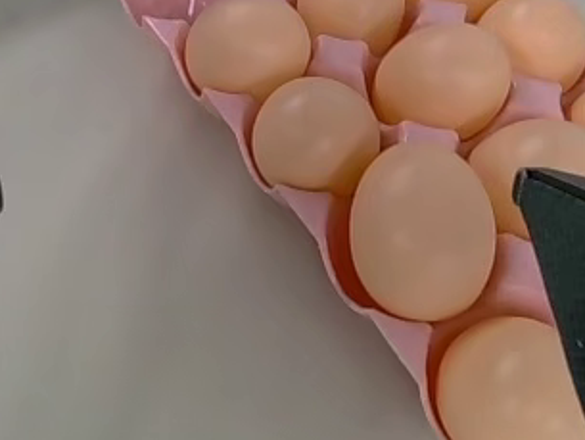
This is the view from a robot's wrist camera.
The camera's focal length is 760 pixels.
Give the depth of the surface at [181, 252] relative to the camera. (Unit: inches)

9.9 inches.

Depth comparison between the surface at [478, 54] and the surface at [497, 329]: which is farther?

The surface at [478, 54].

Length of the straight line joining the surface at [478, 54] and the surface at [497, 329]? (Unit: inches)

3.7 inches.

